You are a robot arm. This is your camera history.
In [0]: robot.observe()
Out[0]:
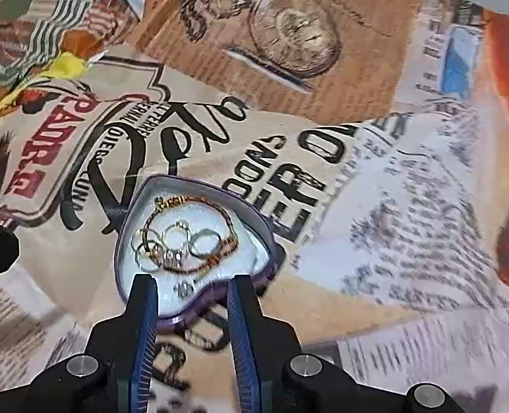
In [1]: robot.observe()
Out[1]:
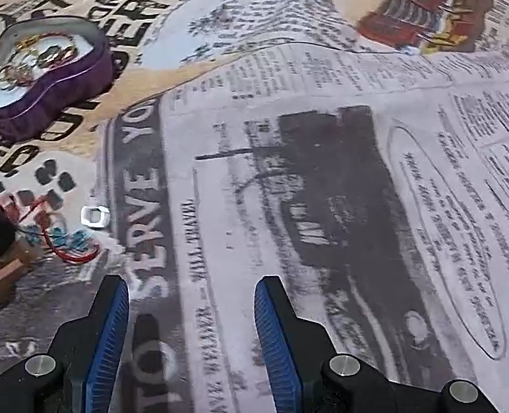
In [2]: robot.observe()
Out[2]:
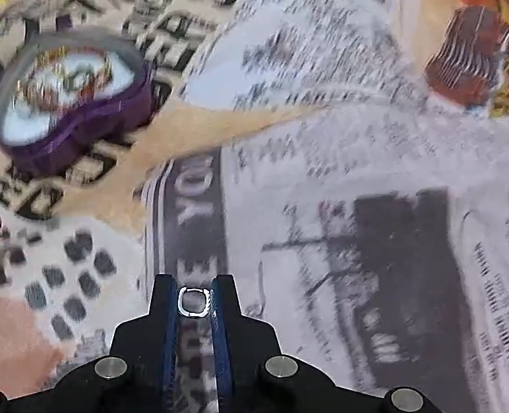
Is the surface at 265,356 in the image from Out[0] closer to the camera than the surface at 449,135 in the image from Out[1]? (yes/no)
yes
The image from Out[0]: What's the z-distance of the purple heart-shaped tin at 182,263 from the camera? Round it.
25 cm
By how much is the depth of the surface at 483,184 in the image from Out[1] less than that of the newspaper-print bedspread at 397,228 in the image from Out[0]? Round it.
9 cm
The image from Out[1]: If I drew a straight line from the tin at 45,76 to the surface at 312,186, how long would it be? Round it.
18 cm
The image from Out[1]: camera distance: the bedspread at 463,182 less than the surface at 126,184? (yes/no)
no
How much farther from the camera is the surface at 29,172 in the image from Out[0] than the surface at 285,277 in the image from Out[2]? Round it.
12 cm
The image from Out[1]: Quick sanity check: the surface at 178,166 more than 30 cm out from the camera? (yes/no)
no
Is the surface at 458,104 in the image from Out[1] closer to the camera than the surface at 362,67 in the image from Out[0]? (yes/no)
yes
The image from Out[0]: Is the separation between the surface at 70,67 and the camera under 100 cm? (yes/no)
yes
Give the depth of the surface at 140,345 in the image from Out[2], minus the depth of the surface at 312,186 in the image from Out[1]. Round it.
-10 cm
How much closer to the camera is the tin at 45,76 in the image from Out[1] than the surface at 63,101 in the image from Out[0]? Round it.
11 cm
